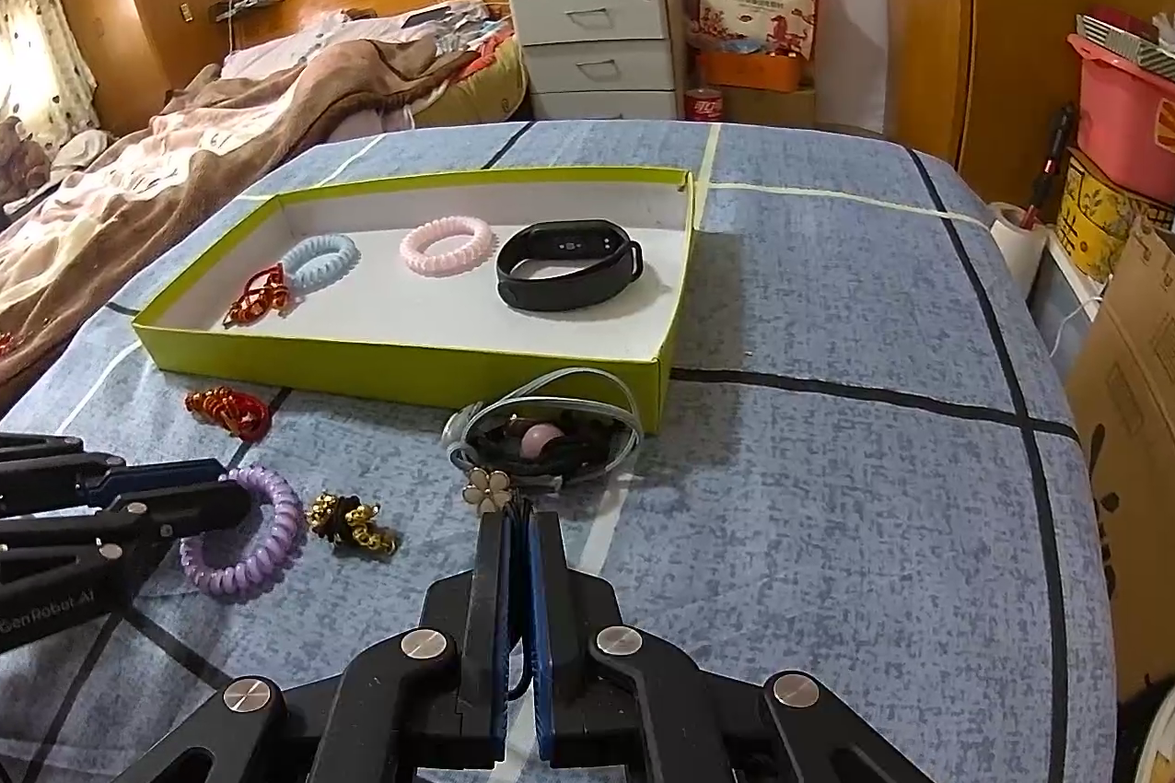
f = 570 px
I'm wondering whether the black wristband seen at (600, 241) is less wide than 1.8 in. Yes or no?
No.

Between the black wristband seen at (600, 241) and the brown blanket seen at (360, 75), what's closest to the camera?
That's the black wristband.

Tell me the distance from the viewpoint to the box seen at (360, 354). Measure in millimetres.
Estimated at 206 mm.

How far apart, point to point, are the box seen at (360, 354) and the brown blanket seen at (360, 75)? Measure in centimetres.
I get 94.7 cm.

